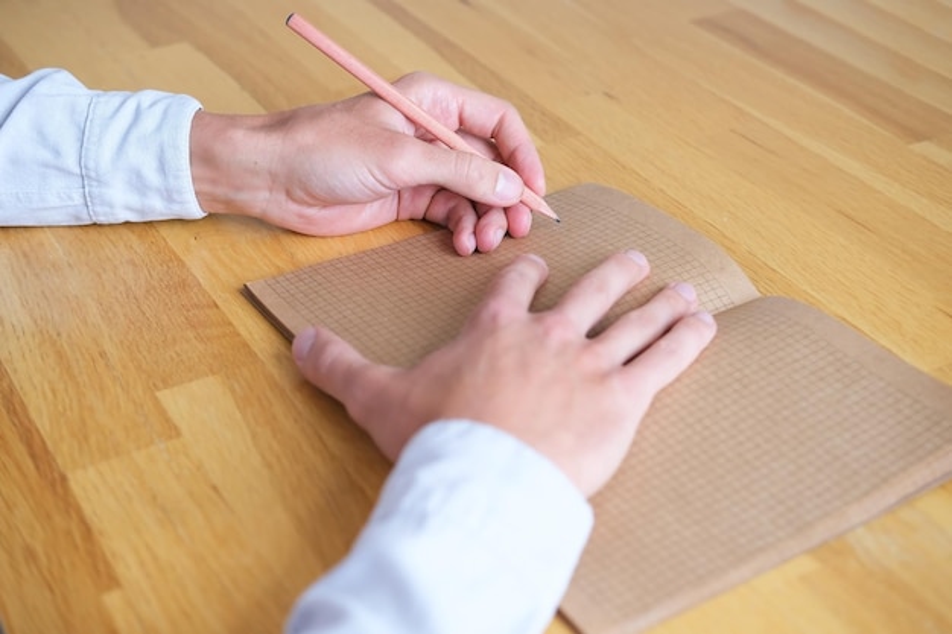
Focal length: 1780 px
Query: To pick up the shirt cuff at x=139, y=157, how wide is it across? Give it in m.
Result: 0.068 metres
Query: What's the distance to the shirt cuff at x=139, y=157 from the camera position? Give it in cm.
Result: 93.9 centimetres
